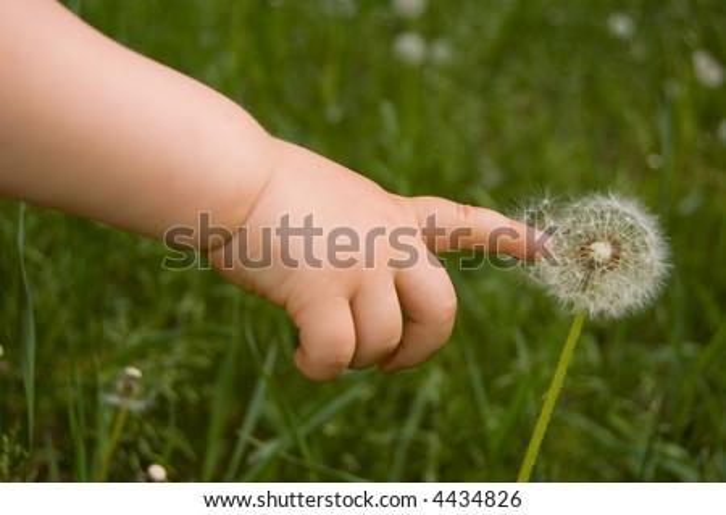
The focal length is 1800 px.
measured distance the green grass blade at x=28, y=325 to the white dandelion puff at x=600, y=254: 20.2cm
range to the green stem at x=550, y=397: 54.0cm
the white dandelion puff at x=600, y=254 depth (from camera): 53.7cm
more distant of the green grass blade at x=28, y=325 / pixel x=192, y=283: Pixel x=192, y=283
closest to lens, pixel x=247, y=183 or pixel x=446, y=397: Pixel x=247, y=183
